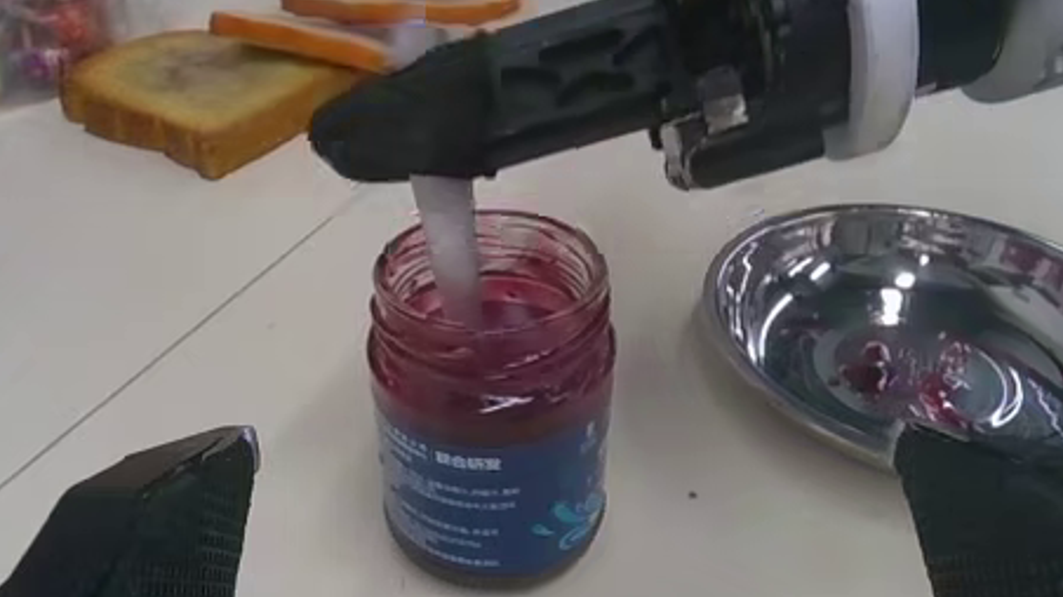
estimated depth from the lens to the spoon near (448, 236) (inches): 8
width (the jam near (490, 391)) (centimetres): 5
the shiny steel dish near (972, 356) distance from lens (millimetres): 300
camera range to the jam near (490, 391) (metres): 0.20
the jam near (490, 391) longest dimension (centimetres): 9
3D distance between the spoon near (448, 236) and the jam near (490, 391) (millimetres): 34
